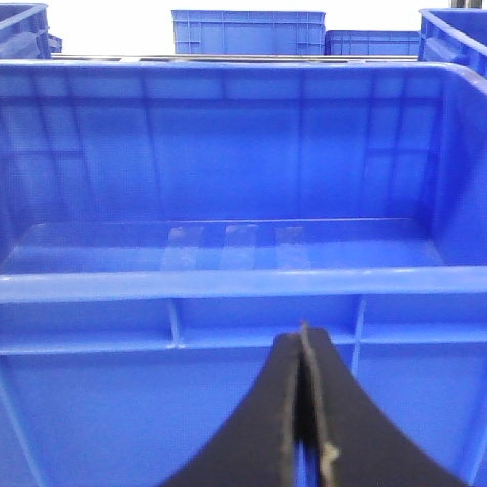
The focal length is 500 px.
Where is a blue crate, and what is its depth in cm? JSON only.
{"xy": [201, 30], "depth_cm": 141.4}
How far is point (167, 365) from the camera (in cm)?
19.8
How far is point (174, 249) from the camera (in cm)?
47.7
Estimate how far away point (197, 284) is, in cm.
17.5
